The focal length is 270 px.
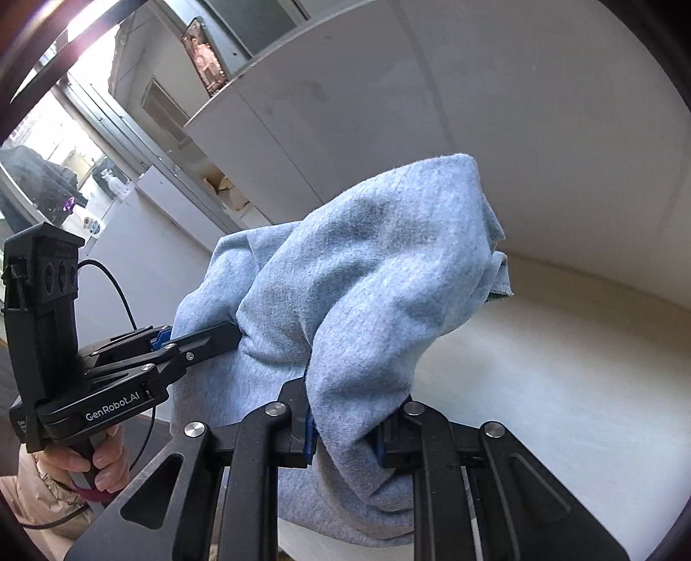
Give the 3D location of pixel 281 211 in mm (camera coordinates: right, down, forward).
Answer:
(-134, -164, 533)

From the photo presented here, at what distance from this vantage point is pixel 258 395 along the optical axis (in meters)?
0.14

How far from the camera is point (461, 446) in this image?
0.208ft

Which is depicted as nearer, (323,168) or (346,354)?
(346,354)

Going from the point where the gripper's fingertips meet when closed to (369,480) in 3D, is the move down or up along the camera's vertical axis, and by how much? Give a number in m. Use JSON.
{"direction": "down", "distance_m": 0.029}

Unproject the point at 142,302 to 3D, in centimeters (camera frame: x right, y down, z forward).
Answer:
(-109.5, 7.1, 113.0)

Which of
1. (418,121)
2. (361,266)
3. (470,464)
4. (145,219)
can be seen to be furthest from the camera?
(145,219)

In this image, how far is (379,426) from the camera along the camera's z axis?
0.08 metres

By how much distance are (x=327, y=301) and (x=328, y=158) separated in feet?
0.90

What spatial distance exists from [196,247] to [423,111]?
150.8 centimetres

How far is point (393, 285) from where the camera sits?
0.08 meters

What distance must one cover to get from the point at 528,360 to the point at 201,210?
5.189 feet

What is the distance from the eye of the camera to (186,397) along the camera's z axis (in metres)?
0.15

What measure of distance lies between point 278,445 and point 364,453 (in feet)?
0.09

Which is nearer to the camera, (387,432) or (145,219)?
(387,432)

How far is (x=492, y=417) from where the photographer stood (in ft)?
0.53

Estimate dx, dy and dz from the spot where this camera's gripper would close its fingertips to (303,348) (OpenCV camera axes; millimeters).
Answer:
(-22, -7, 1)

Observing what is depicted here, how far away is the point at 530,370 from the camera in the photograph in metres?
0.17

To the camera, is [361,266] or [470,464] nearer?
[470,464]

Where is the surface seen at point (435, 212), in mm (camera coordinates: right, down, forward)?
(29, -25, 80)

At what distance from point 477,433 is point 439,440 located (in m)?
0.02

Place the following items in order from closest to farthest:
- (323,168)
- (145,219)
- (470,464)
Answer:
1. (470,464)
2. (323,168)
3. (145,219)

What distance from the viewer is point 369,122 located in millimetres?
232

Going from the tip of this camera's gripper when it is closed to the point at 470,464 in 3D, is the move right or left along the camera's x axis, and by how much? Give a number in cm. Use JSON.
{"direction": "right", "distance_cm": 3.7}

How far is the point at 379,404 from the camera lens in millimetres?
75

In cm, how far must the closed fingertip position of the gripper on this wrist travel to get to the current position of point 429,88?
21.4
